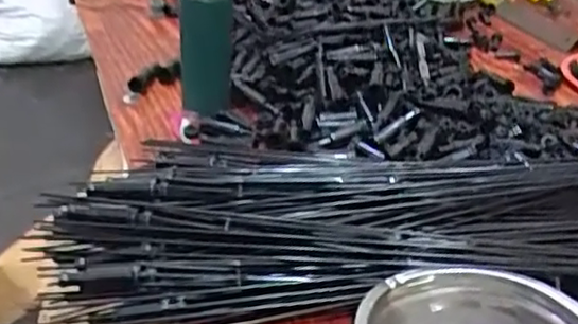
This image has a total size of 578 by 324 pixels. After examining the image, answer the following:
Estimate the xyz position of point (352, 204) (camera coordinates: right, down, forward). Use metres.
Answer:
(0.058, 0.039, 0.634)

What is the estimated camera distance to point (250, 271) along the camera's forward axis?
23.05 inches

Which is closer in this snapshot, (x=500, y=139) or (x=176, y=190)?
(x=176, y=190)

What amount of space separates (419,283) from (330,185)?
0.429 ft

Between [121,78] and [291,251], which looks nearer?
[291,251]

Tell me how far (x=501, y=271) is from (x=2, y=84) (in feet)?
8.37

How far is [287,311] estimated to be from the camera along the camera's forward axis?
23.21 inches

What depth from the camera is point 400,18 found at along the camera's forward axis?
3.467ft

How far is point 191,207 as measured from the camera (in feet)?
2.06

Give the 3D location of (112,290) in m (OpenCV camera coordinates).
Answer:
(-0.145, 0.106, 0.583)

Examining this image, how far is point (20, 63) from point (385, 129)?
7.544 feet

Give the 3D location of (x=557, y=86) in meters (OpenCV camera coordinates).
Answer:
(0.404, -0.114, 1.031)

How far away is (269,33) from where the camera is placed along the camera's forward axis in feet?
3.39

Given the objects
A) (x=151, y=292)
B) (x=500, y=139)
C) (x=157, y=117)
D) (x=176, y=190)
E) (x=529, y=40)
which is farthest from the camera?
(x=529, y=40)

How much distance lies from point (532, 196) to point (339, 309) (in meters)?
0.21

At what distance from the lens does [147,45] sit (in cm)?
105.1

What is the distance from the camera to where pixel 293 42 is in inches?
39.22

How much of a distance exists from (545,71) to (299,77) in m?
0.41

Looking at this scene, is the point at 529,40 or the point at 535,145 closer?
the point at 535,145

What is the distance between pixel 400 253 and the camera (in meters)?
0.59

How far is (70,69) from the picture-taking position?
9.015 ft

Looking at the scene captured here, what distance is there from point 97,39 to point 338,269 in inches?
26.81

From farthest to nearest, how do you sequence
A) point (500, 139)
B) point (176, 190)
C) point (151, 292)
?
point (500, 139) → point (176, 190) → point (151, 292)
